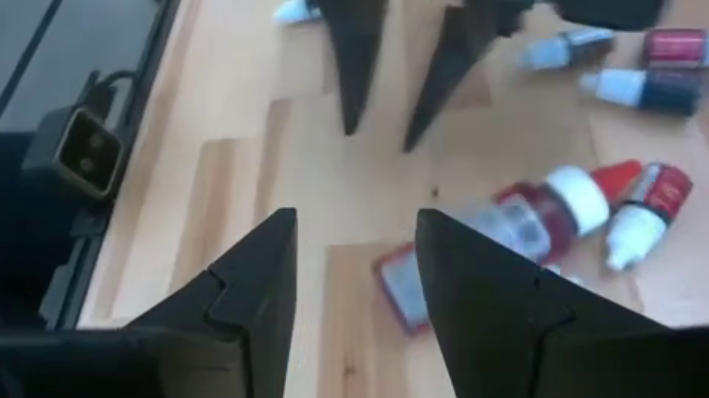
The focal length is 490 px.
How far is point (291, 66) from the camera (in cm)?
32.6
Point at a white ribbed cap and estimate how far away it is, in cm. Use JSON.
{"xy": [569, 179], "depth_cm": 19.9}
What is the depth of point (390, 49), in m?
0.307
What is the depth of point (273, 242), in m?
0.086
